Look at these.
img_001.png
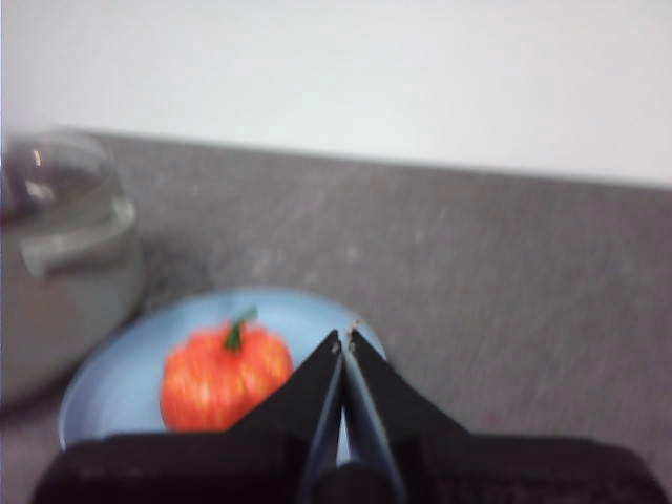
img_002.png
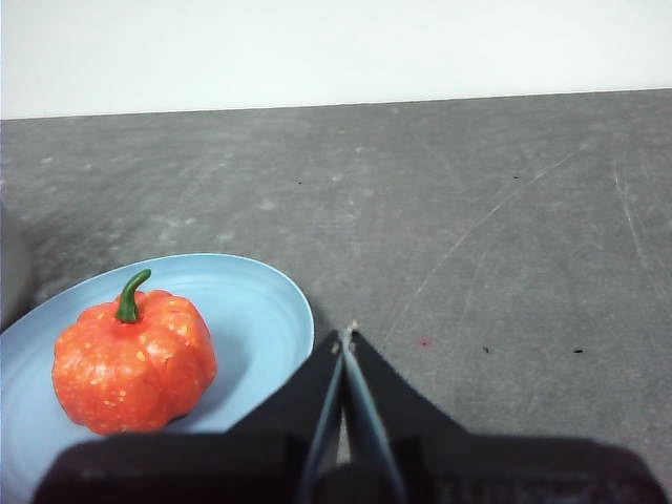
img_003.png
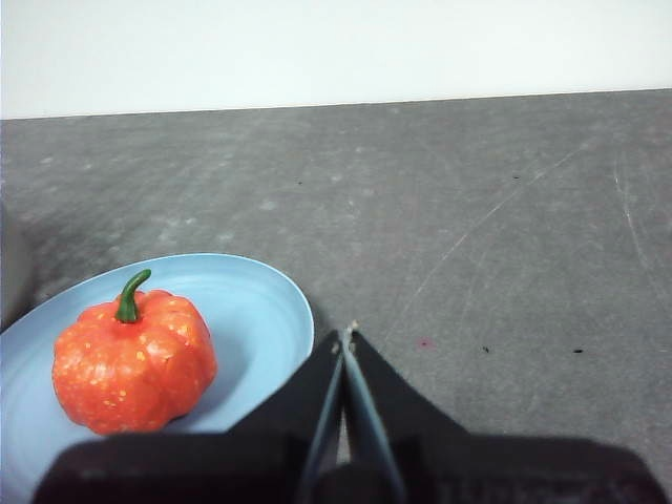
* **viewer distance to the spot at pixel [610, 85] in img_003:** 68.4 centimetres.
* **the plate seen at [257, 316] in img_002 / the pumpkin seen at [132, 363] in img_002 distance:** 10.8 centimetres.
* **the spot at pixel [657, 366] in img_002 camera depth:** 26.7 centimetres.
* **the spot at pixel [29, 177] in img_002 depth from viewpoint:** 58.9 centimetres.
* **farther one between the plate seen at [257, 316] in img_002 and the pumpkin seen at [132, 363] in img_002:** The plate.
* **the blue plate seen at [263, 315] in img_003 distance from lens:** 32.5 centimetres.
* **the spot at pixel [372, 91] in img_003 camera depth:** 73.5 centimetres.
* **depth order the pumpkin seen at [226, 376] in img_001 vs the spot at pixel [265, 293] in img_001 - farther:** The spot at pixel [265, 293] in img_001.
